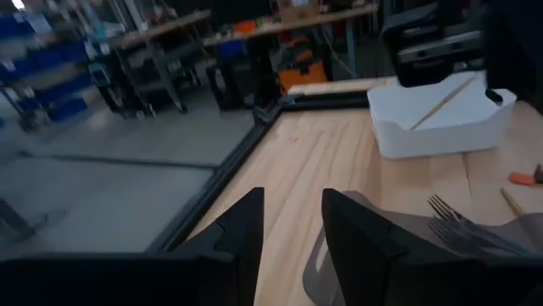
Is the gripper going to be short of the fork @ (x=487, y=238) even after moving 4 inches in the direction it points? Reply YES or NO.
YES.

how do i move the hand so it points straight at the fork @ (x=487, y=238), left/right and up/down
9.3 inches to the right, 5.5 inches down.

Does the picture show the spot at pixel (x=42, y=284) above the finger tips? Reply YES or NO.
NO.

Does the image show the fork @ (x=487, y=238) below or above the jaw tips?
Below.

